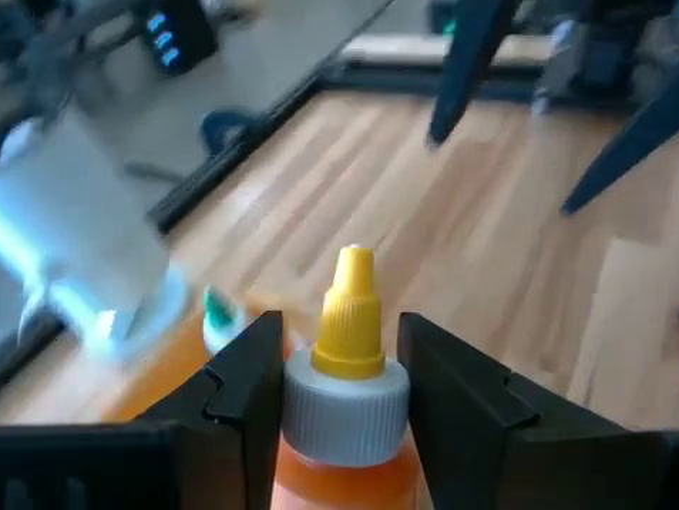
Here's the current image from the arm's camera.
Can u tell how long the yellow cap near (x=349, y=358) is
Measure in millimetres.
25

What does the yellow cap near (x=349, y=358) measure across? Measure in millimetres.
11

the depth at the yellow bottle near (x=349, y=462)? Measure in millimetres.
86

